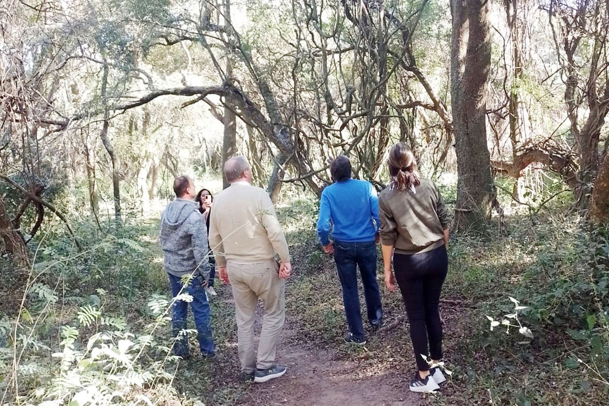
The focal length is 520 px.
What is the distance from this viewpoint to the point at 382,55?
25.6 ft

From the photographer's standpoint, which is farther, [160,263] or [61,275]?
[160,263]

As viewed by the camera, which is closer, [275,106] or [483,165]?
[483,165]

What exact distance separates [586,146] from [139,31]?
7.73 meters

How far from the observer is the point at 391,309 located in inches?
239

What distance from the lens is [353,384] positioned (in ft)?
14.6

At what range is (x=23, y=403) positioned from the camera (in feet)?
10.4

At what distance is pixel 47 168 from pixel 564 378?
8.56m

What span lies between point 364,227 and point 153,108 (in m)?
19.5

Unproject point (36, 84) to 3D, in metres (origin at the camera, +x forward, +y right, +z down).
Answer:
(6.77, -3.48, -1.54)

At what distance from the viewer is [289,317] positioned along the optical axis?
6.66 meters

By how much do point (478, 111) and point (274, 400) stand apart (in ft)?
17.3

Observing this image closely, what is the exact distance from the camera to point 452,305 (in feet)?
18.6

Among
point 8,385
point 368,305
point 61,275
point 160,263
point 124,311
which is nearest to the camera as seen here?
point 8,385

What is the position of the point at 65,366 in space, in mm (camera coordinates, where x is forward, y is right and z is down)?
(3207, -1467, 1008)

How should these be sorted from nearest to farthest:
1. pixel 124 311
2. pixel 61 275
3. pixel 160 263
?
pixel 61 275 → pixel 124 311 → pixel 160 263

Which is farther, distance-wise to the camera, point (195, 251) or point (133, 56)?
point (133, 56)

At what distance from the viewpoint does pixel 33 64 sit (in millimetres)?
7500

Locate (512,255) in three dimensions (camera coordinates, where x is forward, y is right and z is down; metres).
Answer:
(6.63, 2.65, 0.67)

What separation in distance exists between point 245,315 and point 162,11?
6.93m

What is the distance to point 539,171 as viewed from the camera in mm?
9773

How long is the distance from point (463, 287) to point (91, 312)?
13.5ft

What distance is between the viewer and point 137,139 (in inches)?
784
